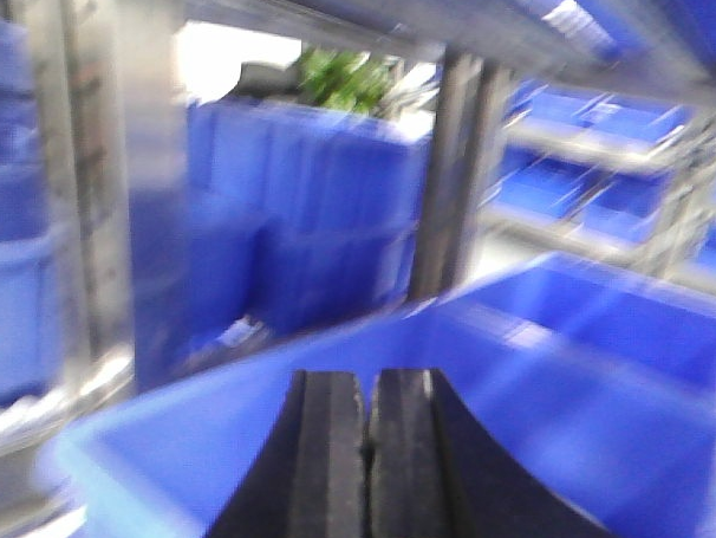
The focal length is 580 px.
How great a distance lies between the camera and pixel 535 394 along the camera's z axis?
25.81 inches

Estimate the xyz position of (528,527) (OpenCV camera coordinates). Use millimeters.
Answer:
(19, 29, 67)

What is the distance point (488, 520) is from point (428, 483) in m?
0.02

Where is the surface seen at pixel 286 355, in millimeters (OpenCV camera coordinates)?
(-62, 75, 515)

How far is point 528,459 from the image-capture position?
0.67 m

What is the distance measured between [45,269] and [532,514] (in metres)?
0.58

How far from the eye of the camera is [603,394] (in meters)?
0.61

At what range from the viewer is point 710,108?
2.713 ft

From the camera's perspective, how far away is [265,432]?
1.679ft

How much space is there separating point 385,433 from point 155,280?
0.44m

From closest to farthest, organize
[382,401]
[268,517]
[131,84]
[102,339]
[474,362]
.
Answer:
[268,517], [382,401], [131,84], [102,339], [474,362]

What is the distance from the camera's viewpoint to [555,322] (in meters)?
1.04

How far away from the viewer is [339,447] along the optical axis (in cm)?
8.8

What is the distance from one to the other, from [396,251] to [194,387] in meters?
0.66

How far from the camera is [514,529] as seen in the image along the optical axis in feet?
0.22

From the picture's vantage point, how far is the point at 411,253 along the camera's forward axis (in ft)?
3.54

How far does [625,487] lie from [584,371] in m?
0.12

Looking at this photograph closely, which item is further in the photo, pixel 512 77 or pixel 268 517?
pixel 512 77

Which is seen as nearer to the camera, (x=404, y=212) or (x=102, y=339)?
(x=102, y=339)

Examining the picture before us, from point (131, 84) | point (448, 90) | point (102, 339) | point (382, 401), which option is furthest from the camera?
point (448, 90)

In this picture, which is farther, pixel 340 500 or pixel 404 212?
pixel 404 212

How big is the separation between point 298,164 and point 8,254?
1.344 ft

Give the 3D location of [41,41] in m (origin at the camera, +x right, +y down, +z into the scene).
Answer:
(-0.237, -0.171, 0.438)
